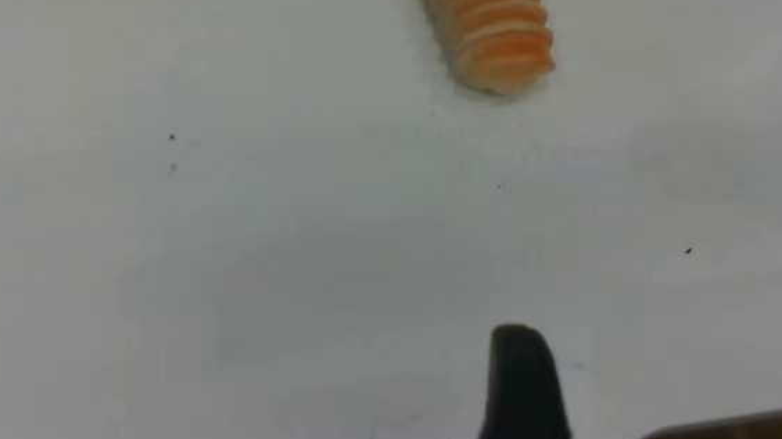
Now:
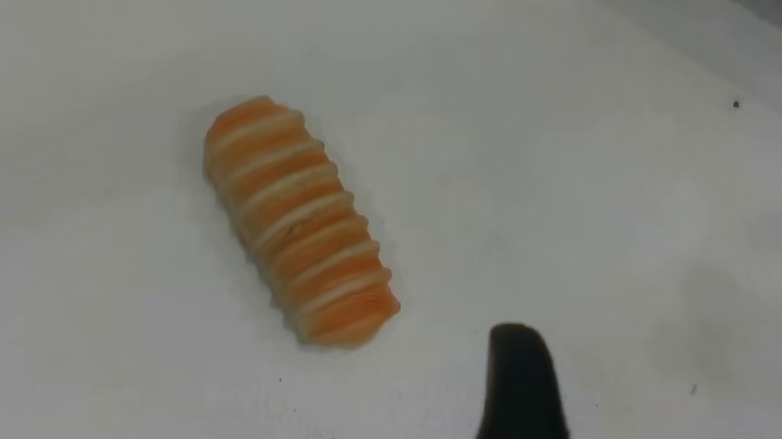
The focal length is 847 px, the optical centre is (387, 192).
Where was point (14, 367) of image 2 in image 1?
[220, 59]
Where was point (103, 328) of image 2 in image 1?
[295, 47]
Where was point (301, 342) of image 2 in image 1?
[458, 86]
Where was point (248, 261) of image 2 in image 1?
[427, 23]
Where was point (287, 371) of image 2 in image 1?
[441, 110]
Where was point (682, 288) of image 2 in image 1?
out of view
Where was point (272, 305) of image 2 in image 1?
[439, 59]
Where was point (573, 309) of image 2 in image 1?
[725, 117]
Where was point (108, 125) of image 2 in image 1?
out of view
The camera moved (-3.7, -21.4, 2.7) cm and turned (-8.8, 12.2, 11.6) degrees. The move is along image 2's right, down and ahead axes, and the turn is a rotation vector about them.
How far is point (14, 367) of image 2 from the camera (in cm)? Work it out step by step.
In image 1: (220, 59)
Lens distortion: small
With the camera's turn undone = (220, 59) rotated by (8.8, -12.2, -11.6) degrees = (-29, -33)
Parallax in y = -33 - 367 = -400 px
Pixels from centre = -33 - 192 = -225 px
Depth = (focal length * move down - pixels from centre * move ahead) / parallax = (847 * (-21.4) - (-225) * 2.7) / (-400) = (-18125.8 - (-607.5)) / (-400) = -17518.3 / (-400) = 43.8 cm
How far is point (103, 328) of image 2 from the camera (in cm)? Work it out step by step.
In image 1: (295, 47)
Lens distortion: small
With the camera's turn undone = (295, 47) rotated by (8.8, -12.2, -11.6) degrees = (54, -60)
Parallax in y = -60 - 328 = -388 px
Pixels from centre = -60 - 192 = -252 px
Depth = (focal length * move down - pixels from centre * move ahead) / parallax = (847 * (-21.4) - (-252) * 2.7) / (-388) = (-18125.8 - (-680.4)) / (-388) = -17445.4 / (-388) = 45.0 cm
